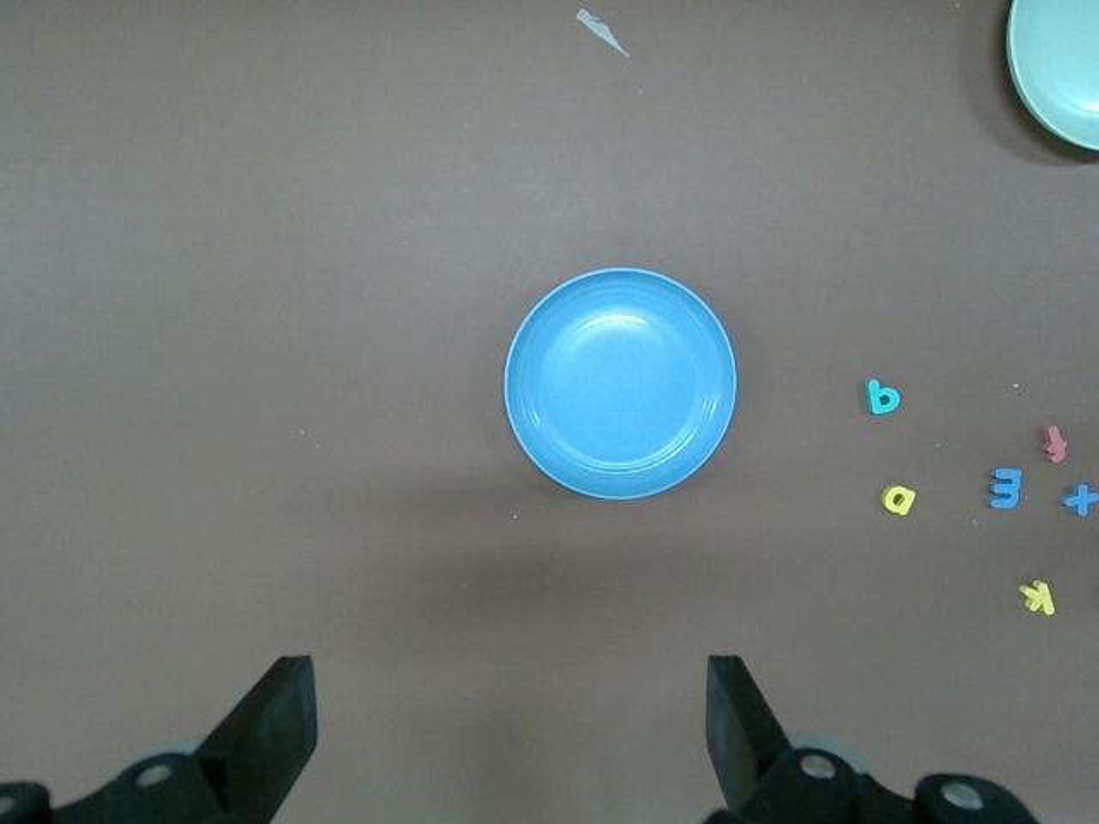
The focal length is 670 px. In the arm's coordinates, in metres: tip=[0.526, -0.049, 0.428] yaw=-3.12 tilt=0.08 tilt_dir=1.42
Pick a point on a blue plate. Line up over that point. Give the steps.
Blue plate: at (620, 376)
Going straight down, the gripper lands at: (549, 408)
Offset right in the image ≈ 0.063 m
Offset up in the image ≈ 0.026 m
Image right, in the arm's axes = (cos(yaw), sin(yaw)) = (cos(-3.12), sin(-3.12)) = (-1.000, -0.022)
Image up, in the arm's axes = (-sin(yaw), cos(yaw)) = (0.022, -1.000)
Move = offset right × image right + offset up × image up = 0.063 × (-1.000, -0.022) + 0.026 × (0.022, -1.000) = (-0.062, -0.027) m
Target = tip + move = (0.526, -0.049) + (-0.062, -0.027) = (0.464, -0.076) m
Length of the move = √((-0.062)² + (-0.027)²) = 0.068 m
Lined up before moving (within 0.02 m)? 0.068 ≥ 0.02, so no
